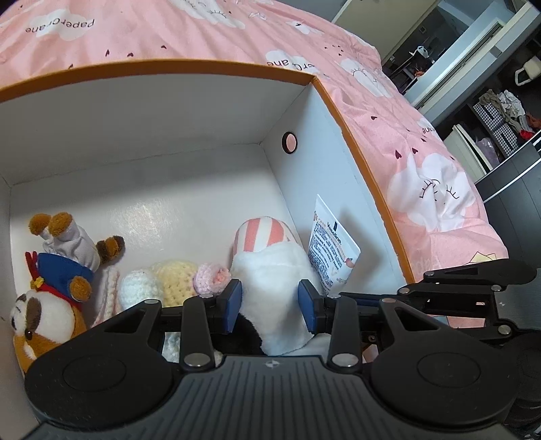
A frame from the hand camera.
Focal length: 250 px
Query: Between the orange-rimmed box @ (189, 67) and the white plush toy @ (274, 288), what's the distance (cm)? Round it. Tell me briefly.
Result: Best guess: 16 cm.
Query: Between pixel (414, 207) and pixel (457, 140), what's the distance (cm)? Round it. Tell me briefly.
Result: Best guess: 190 cm.
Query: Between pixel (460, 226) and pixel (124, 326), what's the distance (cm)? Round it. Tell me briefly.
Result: Best guess: 43 cm.
